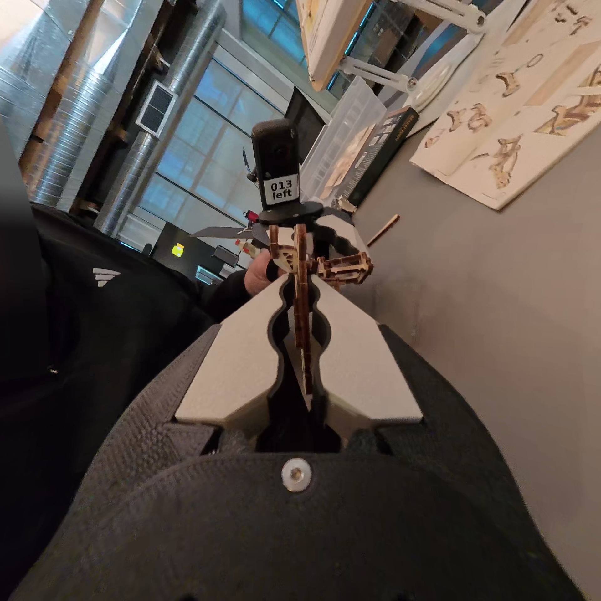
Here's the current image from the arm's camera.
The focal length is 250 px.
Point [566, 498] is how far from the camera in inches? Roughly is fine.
4

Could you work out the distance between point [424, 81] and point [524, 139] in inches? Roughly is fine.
14

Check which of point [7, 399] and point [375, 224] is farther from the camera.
point [375, 224]

